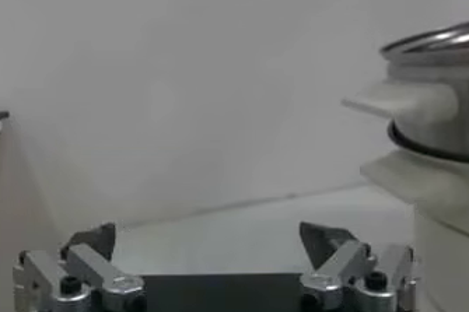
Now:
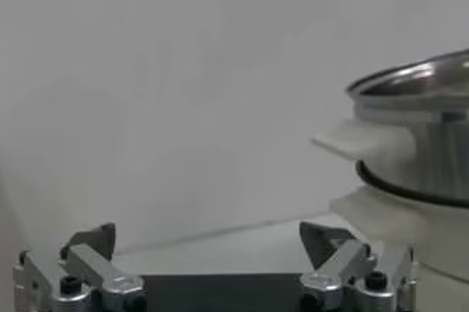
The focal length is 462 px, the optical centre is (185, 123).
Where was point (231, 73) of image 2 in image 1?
[255, 41]
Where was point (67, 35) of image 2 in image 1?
[89, 1]
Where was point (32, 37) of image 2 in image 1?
[53, 2]
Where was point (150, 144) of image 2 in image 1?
[171, 113]
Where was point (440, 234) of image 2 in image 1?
out of view
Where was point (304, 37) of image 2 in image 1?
[331, 4]
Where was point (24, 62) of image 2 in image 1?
[45, 28]
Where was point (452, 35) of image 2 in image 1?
out of view
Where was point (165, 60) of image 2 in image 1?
[188, 28]
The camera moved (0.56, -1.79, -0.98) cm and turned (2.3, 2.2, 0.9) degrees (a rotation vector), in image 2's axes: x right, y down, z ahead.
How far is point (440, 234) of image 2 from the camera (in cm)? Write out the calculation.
Match in image 1: out of view, so can't triangulate
Depth by eye ≈ 30.3 cm
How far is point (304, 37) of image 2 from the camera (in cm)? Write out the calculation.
Match in image 1: (331, 4)
Lens distortion: small
Without the rotation = (331, 4) rotated by (-2.3, -2.2, -0.9) degrees = (309, 23)
Disparity in y = 23 − 37 = -14 px
Pixels from centre = 23 − 123 = -100 px
Depth = (focal length × move down − pixels from centre × move ahead) ÷ disparity = (462 × (-1.79) − (-100) × (-0.98)) ÷ (-14) = (-826.98 − 98) ÷ (-14) = -924.98 ÷ (-14) = 66.1 cm
